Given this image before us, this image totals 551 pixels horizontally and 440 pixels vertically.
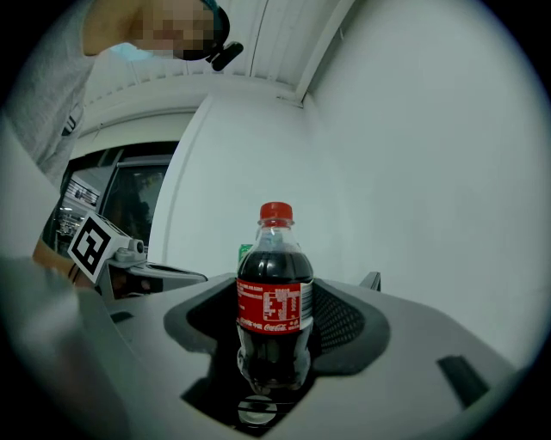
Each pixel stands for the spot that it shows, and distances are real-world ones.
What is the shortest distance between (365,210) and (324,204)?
29.0 cm

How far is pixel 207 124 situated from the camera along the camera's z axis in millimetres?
808

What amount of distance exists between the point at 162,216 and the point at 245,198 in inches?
18.51

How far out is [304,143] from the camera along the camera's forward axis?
0.959m

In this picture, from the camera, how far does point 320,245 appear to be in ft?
2.415

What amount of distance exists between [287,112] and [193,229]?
130.8 centimetres

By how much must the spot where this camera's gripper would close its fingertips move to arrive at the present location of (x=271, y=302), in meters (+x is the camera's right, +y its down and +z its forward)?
(0.004, 0.008, -0.023)

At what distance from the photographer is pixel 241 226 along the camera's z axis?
664 millimetres

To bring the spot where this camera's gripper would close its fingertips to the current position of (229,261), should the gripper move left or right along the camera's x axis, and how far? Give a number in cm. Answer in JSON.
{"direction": "left", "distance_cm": 22.2}

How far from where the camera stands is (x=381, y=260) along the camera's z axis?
1.466 ft

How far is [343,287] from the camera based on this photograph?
0.277ft

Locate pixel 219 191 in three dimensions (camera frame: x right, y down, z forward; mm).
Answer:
(-321, -147, 690)

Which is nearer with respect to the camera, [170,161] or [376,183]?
[376,183]

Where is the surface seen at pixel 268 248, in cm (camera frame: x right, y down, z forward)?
(-0.6, 2.5, 10.1)

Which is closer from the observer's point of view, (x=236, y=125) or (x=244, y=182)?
(x=244, y=182)

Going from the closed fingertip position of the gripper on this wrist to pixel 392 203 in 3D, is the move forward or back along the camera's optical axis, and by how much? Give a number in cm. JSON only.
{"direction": "forward", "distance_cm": 32.0}

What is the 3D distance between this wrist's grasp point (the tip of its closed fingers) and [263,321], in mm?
36

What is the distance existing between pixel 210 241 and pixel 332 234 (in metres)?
0.672

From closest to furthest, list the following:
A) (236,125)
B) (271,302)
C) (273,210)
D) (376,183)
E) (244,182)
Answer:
(271,302) → (273,210) → (376,183) → (244,182) → (236,125)

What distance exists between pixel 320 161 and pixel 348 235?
22.46 inches

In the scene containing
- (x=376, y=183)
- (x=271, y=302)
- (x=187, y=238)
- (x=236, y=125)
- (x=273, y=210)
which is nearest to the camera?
(x=271, y=302)

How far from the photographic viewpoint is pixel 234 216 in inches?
26.35

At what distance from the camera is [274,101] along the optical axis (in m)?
1.079

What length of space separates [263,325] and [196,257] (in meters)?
0.631

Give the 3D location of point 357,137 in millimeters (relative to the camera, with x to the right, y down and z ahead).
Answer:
(457, -450, 585)

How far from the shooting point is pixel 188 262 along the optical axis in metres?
0.551

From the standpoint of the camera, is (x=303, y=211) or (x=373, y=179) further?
(x=303, y=211)
